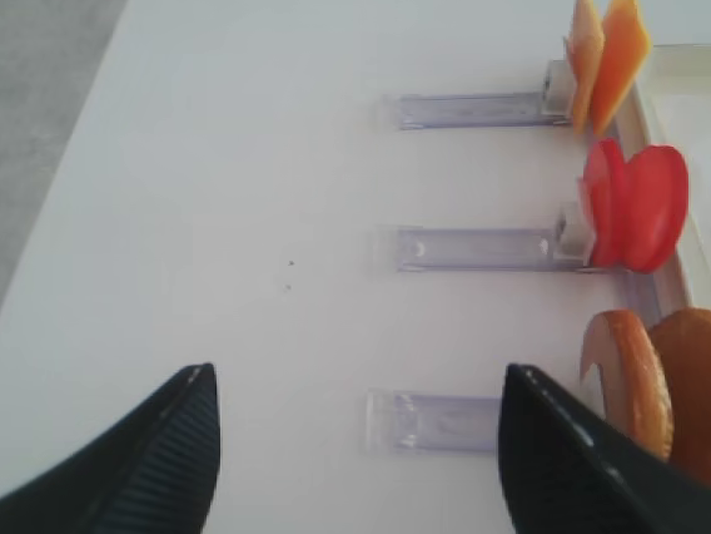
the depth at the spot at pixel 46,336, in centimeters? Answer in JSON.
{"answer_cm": 44.2}

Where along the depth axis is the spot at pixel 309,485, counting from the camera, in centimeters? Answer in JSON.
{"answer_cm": 37.2}

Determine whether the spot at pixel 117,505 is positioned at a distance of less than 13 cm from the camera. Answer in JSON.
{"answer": true}

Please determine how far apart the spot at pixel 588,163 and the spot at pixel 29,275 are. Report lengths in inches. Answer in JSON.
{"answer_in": 16.3}

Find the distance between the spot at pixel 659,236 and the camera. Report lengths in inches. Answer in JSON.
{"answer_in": 14.3}

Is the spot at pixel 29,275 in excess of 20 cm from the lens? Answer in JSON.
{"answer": true}

